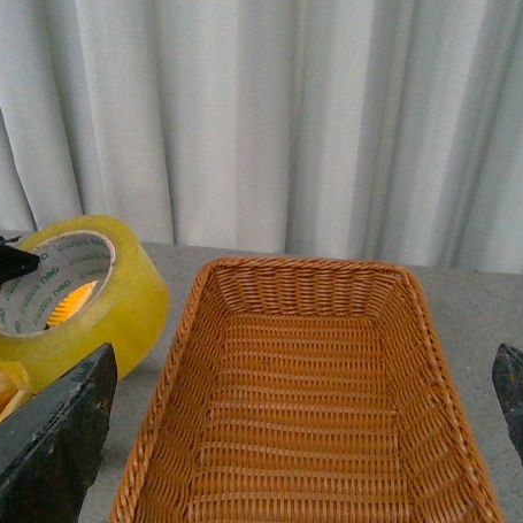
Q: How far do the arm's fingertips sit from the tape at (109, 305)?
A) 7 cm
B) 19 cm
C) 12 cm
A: B
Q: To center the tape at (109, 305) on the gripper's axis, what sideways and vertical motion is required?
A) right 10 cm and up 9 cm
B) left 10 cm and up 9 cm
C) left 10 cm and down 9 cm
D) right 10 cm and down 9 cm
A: C
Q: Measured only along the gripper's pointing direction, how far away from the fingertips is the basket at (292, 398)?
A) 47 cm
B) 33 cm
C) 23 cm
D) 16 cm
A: C
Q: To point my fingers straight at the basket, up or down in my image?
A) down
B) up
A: A
